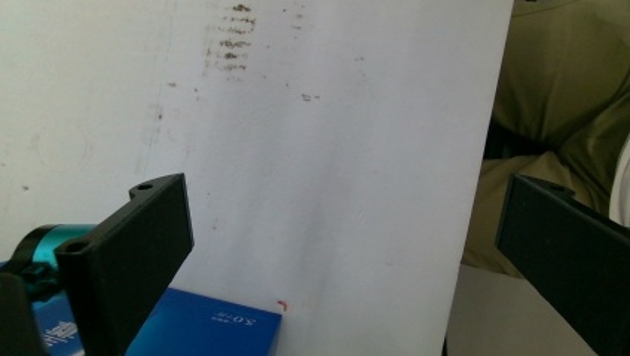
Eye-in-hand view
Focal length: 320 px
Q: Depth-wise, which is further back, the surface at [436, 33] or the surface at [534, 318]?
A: The surface at [534, 318].
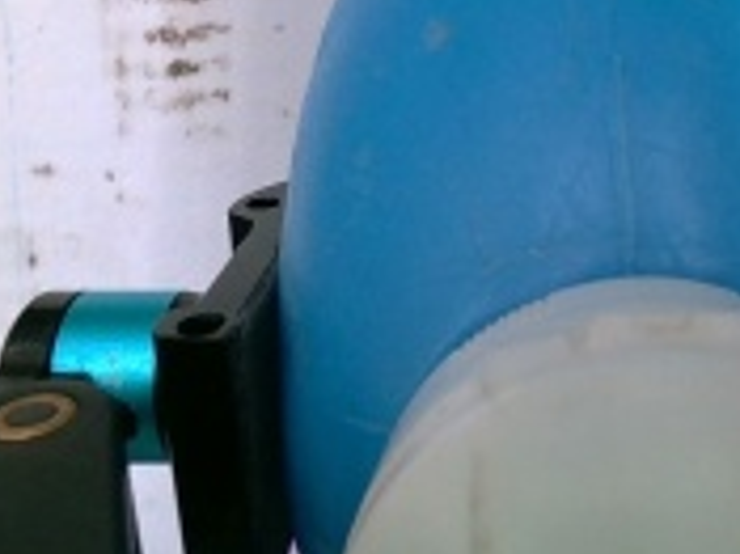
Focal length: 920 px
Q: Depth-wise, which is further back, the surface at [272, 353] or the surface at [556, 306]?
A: The surface at [272, 353].
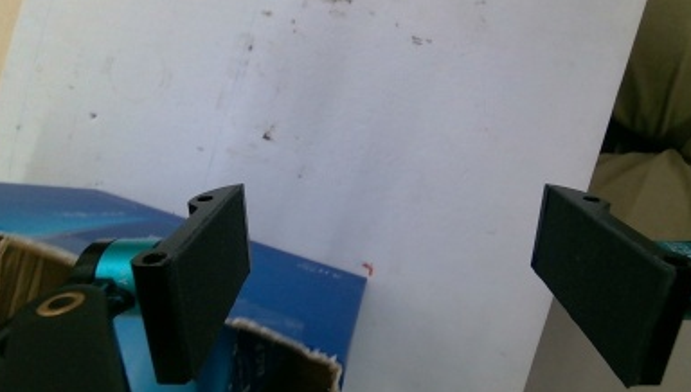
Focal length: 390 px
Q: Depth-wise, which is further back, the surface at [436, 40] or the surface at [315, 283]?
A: The surface at [436, 40].
